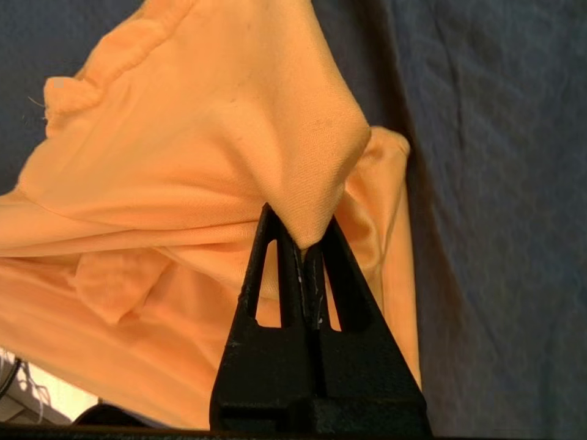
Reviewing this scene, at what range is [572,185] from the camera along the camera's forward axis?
0.465 ft

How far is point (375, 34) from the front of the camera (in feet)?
0.515

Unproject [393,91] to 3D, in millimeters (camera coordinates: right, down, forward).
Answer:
(39, -50, 158)

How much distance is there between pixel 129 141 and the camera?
0.586ft

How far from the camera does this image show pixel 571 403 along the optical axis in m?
0.156

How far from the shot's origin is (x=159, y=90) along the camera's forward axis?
0.570 ft

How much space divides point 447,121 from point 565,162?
41 mm

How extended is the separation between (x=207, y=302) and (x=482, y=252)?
4.97 inches

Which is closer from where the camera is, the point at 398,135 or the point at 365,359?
the point at 365,359

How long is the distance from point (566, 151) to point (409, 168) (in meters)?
0.050

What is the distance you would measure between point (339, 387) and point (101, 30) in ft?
0.714

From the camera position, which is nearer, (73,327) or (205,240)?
(205,240)

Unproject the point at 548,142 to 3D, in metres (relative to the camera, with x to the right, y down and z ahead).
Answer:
(0.087, -0.027, 0.141)

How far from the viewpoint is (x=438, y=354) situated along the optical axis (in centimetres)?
16.9

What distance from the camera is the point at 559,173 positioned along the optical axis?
0.142 meters

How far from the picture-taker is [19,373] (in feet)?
4.512

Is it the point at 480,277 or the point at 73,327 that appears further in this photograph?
the point at 73,327

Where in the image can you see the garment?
(210,153)
